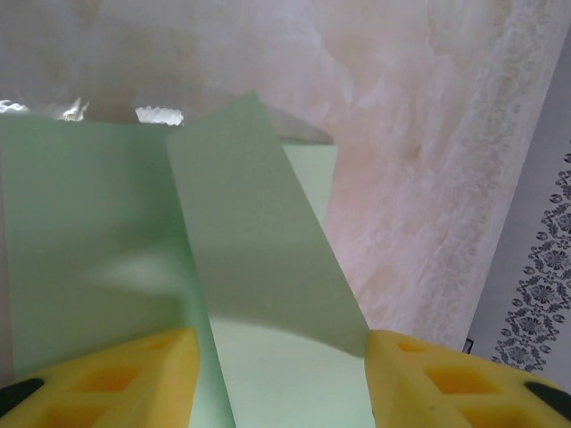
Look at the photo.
1. the paper at 274,284 relative to the jaws, all three axes please
In centimetres, please.
0.2 cm to the left, 2.2 cm up and 0.2 cm back
